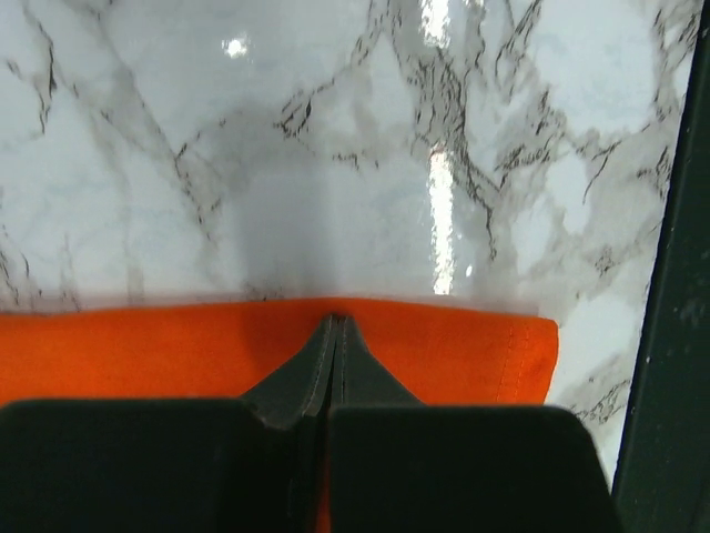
Operator: Say how far the surface at (72, 363) is from the surface at (629, 480).
1) 15 inches
2) 9 inches
3) 5 inches
4) 26 inches
Robot: 2
Operator: Estimate the distance from the camera to the surface at (629, 480).
1) 5 inches
2) 11 inches
3) 8 inches
Robot: 3
Operator: I need to know: is the surface at (247, 262) over 8 inches from the camera?
1) No
2) Yes
Robot: 1
Operator: Which object lies further away from the lens, the surface at (399, 277) or the surface at (308, 80)?
1) the surface at (308, 80)
2) the surface at (399, 277)
Robot: 2
